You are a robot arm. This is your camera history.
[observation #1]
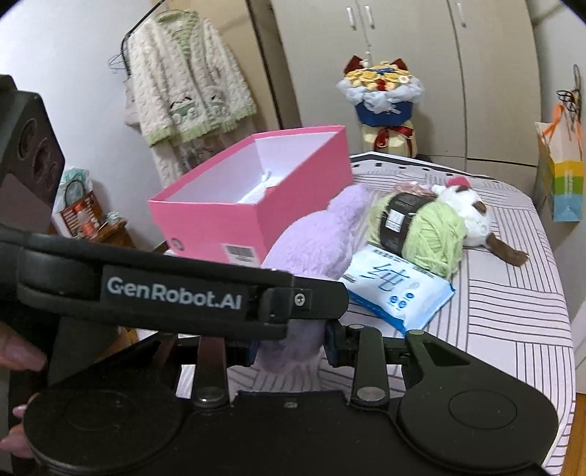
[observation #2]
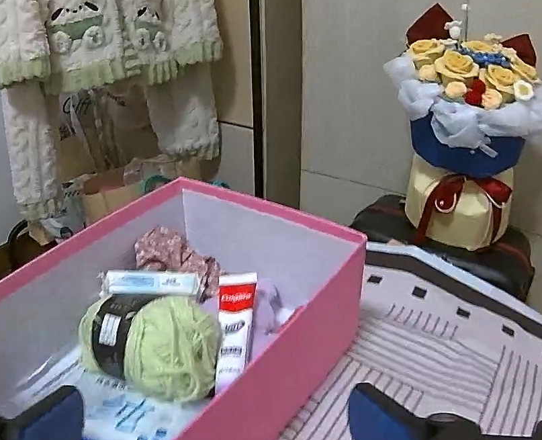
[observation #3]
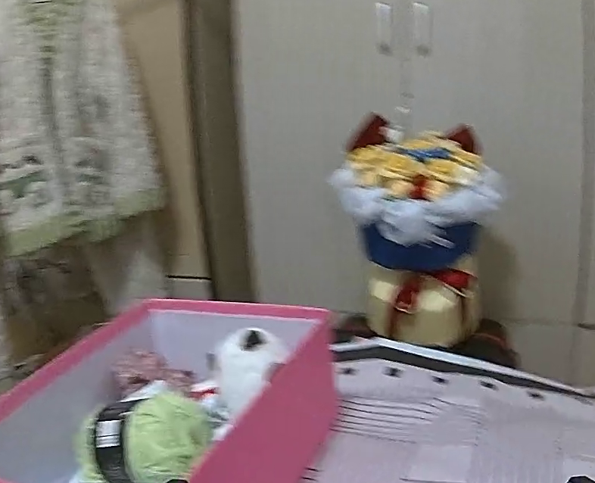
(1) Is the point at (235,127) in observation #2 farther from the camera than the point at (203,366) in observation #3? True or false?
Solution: true
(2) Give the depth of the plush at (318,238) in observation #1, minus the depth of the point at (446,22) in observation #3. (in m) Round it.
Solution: -0.87
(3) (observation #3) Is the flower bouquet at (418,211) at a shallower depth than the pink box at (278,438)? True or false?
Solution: false
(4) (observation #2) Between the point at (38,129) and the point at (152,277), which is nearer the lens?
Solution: point at (152,277)
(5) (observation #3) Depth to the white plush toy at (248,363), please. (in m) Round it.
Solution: 0.42
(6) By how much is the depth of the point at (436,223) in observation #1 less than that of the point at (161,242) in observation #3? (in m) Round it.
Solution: 1.23
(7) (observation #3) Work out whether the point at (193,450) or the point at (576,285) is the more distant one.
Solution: point at (576,285)
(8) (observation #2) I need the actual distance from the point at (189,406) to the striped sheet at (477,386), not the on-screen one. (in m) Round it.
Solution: 0.25
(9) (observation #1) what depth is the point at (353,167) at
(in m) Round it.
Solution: 0.59
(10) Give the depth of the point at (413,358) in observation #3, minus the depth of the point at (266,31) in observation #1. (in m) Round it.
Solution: -0.36
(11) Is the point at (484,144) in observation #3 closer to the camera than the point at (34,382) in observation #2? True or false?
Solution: false
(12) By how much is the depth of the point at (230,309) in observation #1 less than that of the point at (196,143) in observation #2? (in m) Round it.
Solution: 1.30
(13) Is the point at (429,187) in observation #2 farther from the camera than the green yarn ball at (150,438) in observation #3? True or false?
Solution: true
